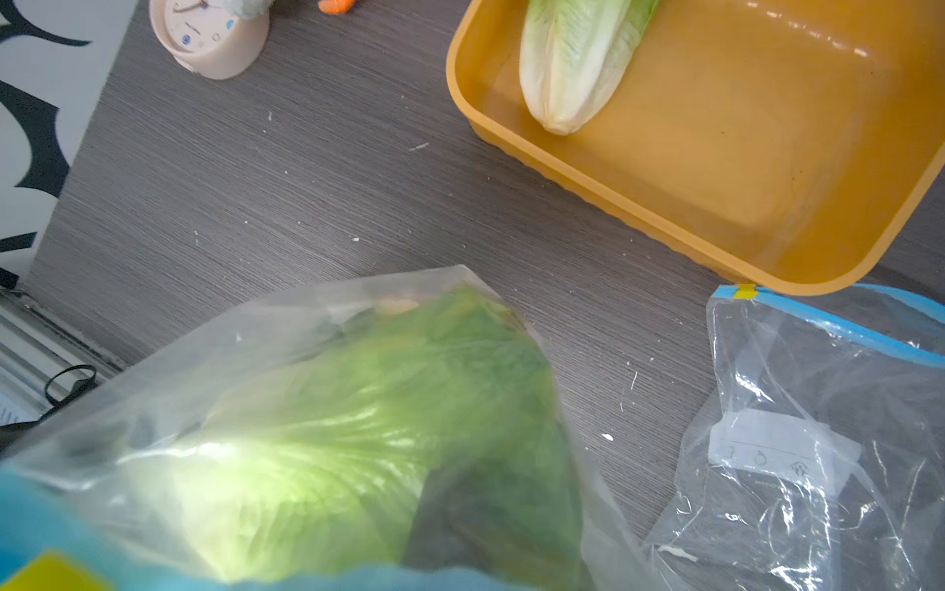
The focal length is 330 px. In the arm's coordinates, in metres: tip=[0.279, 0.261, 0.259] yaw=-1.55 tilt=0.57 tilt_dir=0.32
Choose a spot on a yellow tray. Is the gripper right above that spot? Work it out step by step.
Yellow tray: at (763, 146)
Spot straight below the gripper: (500, 372)
Error right in the picture: about 0.232 m
Error up in the picture: about 0.193 m
Picture right, in the arm's axes = (cos(yaw), sin(yaw)) = (cos(-1.55), sin(-1.55)) = (0.021, -1.000)
Picture up, in the arm's axes = (-sin(yaw), cos(yaw)) = (1.000, 0.021)
Move = error right * picture right + error up * picture up = 0.232 * (0.021, -1.000) + 0.193 * (1.000, 0.021) = (0.198, -0.228) m
Goal = tip + move = (0.279, 0.261) + (0.198, -0.228) = (0.477, 0.033) m
Length of the move = sqrt(0.198^2 + (-0.228)^2) = 0.302 m
Lined up (within 0.02 m)? 0.302 >= 0.02, so no
